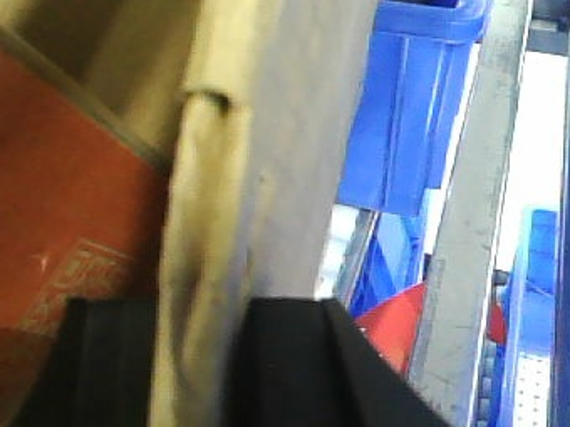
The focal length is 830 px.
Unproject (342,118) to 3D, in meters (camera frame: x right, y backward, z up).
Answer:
(0.015, -0.213, 0.025)

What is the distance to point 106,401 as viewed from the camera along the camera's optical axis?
0.090 metres

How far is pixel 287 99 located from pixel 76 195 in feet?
0.196

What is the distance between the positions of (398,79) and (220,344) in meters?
0.486

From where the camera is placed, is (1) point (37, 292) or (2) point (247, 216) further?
(1) point (37, 292)

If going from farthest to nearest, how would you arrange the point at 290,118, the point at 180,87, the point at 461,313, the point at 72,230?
the point at 461,313 > the point at 180,87 > the point at 72,230 > the point at 290,118

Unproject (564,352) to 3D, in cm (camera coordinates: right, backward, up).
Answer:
(16.6, -53.1, -8.2)

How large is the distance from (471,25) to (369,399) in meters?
0.448

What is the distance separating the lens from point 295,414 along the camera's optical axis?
90 mm

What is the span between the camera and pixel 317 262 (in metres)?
0.196

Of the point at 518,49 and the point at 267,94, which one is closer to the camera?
the point at 267,94

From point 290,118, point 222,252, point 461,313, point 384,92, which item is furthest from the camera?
point 384,92

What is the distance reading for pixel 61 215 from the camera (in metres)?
0.152

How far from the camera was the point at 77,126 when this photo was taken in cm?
14.7

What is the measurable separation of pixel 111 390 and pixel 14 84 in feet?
0.202

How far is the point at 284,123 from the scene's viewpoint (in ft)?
0.374

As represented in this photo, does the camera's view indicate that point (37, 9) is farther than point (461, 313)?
No

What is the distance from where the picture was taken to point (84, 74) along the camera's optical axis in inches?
11.20

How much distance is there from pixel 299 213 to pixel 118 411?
0.067m

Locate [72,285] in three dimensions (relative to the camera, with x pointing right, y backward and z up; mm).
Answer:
(-44, -170, -15)

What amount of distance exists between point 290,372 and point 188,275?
0.017 metres

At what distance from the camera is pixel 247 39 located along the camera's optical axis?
0.086 meters

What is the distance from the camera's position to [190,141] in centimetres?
8.6
